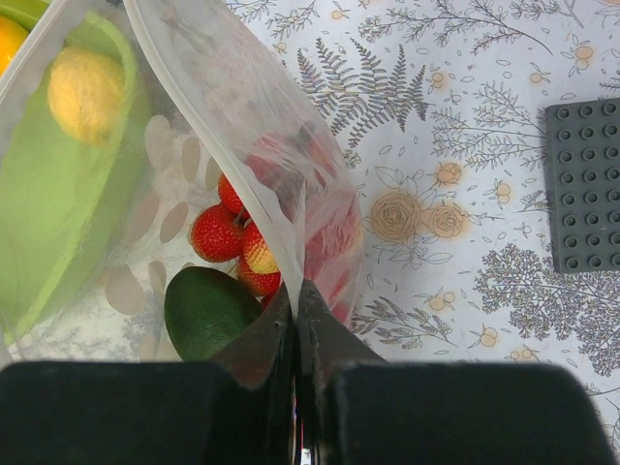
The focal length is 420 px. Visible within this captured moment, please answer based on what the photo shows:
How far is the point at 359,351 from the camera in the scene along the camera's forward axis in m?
0.084

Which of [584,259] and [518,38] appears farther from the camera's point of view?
[518,38]

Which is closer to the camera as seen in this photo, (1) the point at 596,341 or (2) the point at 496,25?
(1) the point at 596,341

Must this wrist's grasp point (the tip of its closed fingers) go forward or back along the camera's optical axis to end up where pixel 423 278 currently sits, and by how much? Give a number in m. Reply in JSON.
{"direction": "forward", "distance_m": 0.192}

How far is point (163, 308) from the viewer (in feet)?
0.818

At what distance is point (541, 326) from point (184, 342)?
26.7cm

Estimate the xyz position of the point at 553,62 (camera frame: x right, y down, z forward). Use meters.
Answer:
(0.200, -0.140, 0.347)

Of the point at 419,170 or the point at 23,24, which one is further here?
the point at 23,24

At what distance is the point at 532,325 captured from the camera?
0.328 metres

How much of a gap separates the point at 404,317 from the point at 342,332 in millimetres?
259

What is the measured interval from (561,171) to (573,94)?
75 mm

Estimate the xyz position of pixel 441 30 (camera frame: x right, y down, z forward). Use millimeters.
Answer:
(112, -173, 362)

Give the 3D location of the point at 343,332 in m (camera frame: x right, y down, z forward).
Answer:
(0.007, 0.023, 0.095)

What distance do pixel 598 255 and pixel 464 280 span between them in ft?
0.317

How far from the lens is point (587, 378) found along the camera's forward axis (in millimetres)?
319

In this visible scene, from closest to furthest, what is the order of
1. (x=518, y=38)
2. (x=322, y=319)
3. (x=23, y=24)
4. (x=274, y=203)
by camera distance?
1. (x=322, y=319)
2. (x=274, y=203)
3. (x=518, y=38)
4. (x=23, y=24)

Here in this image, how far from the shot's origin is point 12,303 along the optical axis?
0.159 meters

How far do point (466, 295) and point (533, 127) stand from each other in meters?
0.148

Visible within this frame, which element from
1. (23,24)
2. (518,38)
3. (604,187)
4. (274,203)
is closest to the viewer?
(274,203)

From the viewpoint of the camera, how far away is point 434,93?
0.356 metres

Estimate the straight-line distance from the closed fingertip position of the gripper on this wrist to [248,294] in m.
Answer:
0.119

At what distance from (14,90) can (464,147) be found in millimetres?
312

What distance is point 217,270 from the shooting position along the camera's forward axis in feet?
0.884

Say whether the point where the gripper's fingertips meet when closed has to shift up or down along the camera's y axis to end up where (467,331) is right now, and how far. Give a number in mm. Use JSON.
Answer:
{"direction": "down", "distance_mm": 59}

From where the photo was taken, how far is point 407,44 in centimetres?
36.4

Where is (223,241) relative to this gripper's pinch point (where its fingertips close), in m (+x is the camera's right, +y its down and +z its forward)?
(-0.048, -0.014, 0.103)

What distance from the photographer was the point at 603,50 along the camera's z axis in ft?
1.128
